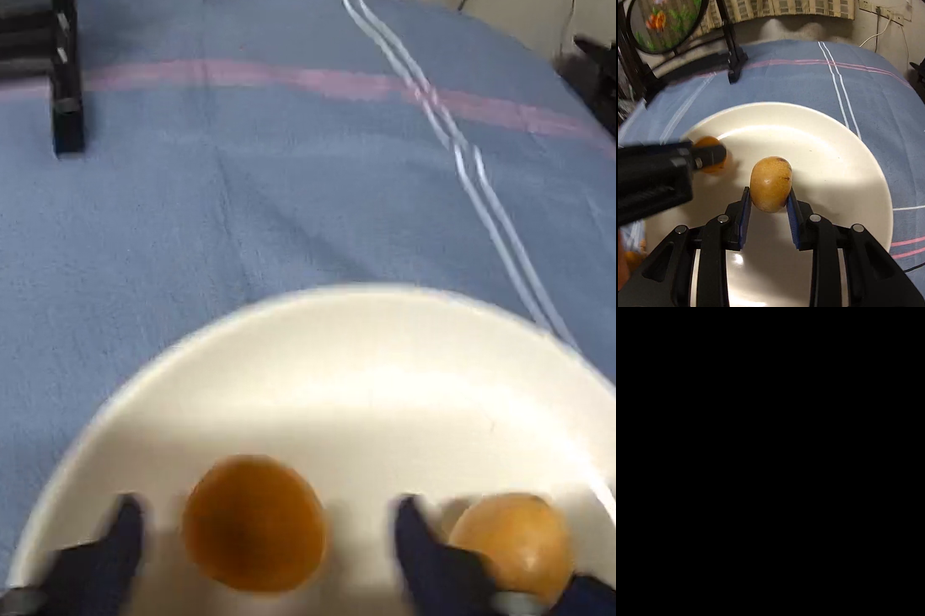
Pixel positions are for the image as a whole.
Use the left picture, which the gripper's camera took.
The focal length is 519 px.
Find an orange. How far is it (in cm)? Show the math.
Location: (254, 535)
Opposite edges: (189, 492), (324, 560)
Span in the image = √((324 - 189)² + (560 - 492)²) = 151 px
Physical span ≈ 3.8 cm
Depth = focal length · physical span / span in the image = 519 · 3.8 / 151 = 13.1 cm
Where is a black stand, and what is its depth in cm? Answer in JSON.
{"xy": [65, 46], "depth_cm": 21.4}
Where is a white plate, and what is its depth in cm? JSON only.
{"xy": [351, 341], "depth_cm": 17.4}
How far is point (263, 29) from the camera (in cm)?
30.5
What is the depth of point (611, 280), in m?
0.245
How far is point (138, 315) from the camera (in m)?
0.192
